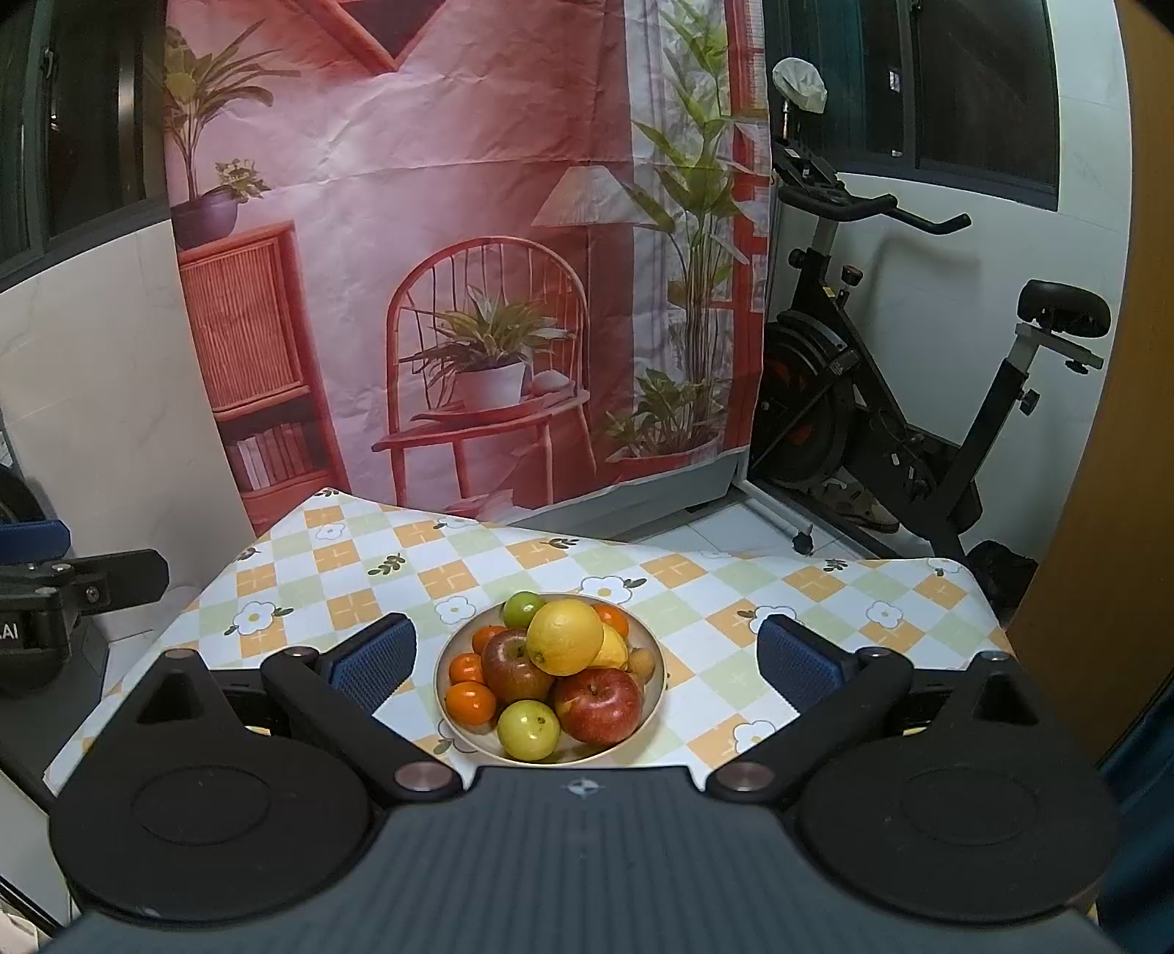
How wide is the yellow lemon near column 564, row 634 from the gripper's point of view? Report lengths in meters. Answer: approximately 0.057 meters
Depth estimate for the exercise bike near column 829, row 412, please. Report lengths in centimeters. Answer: approximately 130.3 centimeters
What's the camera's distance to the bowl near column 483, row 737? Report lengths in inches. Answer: approximately 16.0 inches
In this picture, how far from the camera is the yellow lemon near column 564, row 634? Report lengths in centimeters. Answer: approximately 38.8 centimeters
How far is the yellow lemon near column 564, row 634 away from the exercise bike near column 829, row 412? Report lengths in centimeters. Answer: approximately 115.9 centimeters
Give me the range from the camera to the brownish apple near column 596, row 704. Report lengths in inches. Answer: approximately 14.7 inches
